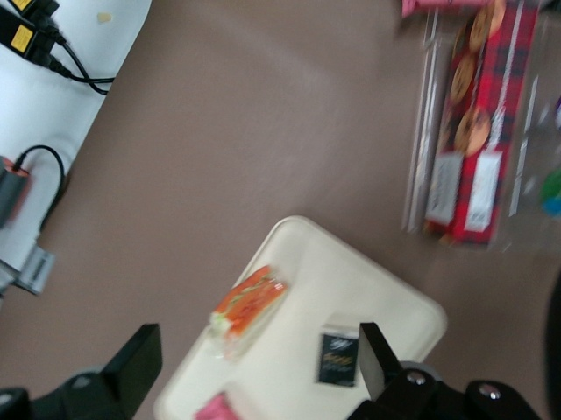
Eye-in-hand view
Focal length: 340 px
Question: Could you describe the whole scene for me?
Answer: A black gripper with two separated jaws looks down on a brownish surface, with a pale tray holding a few small packaged items below it. A red plaid package with pictures of round, cookie-like items sits in a clear container at the upper right. On the left is a white surface with black cables and some devices on it.

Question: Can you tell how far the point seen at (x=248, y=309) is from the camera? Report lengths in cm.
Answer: approximately 40 centimeters

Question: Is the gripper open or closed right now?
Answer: It's open.

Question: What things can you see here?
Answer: I can see a pale tray with small wrapped items on it, a red plaid package in a clear container, a white surface with black cables, and black gripper parts.

